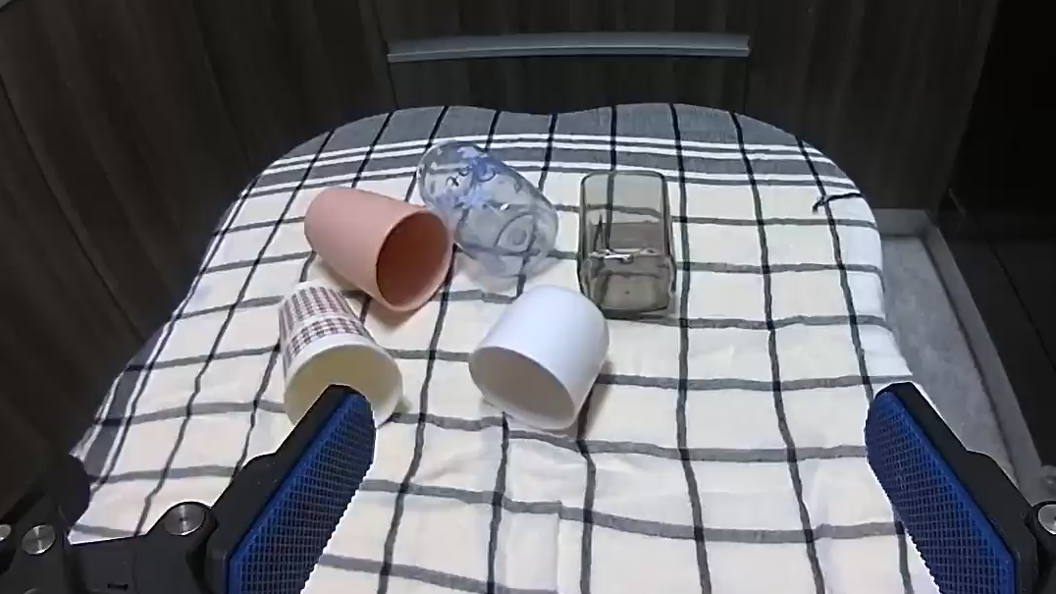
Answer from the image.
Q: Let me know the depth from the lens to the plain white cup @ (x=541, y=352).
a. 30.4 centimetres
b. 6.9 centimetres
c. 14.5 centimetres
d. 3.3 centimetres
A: a
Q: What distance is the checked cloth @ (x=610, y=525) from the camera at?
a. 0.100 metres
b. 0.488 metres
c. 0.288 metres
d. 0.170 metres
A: c
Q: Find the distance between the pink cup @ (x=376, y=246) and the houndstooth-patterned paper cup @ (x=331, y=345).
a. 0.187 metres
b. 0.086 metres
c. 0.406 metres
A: b
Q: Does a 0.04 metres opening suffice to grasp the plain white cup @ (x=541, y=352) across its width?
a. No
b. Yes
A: a
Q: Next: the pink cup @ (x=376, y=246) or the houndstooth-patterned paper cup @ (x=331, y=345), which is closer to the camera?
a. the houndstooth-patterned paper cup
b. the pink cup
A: a
